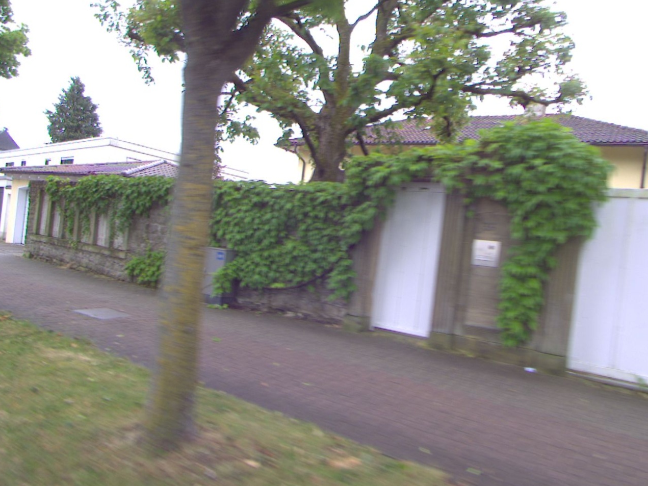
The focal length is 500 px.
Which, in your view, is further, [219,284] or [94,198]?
[94,198]

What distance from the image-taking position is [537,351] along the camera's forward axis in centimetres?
595

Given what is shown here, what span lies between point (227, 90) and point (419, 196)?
4.69 m

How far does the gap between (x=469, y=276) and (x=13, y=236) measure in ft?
66.6

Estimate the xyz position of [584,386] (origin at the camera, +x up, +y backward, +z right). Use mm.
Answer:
(-1565, -5448, 2968)

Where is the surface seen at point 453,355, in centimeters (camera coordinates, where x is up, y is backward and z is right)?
(-141, -639, 169)

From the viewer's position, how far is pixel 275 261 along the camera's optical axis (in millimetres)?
8680

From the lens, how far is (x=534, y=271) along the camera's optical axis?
584 cm

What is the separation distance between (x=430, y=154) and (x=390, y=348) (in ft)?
8.58

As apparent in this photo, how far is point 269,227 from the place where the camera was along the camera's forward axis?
8703mm

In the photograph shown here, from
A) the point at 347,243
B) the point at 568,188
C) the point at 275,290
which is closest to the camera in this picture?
the point at 568,188

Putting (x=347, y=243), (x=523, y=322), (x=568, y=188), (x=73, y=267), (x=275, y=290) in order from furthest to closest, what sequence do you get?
(x=73, y=267), (x=275, y=290), (x=347, y=243), (x=523, y=322), (x=568, y=188)

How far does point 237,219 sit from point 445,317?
4252 millimetres

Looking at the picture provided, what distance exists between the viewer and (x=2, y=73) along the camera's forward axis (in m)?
12.8

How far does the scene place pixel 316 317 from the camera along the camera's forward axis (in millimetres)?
8115

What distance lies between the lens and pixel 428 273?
23.5ft

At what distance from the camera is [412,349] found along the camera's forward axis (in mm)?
6539

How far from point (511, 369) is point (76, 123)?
63300 mm

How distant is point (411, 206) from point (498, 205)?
139 centimetres

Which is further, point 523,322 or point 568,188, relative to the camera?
point 523,322

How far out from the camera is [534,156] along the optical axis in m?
6.00

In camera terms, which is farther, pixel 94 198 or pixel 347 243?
pixel 94 198

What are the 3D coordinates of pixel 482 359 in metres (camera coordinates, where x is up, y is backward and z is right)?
(-1.43, -6.26, 2.03)
